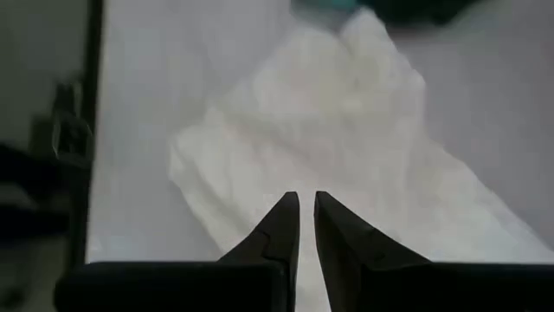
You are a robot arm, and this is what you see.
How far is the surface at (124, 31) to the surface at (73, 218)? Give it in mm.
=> 229 mm
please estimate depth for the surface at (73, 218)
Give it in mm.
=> 294 mm
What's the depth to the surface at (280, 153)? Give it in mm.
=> 309 mm
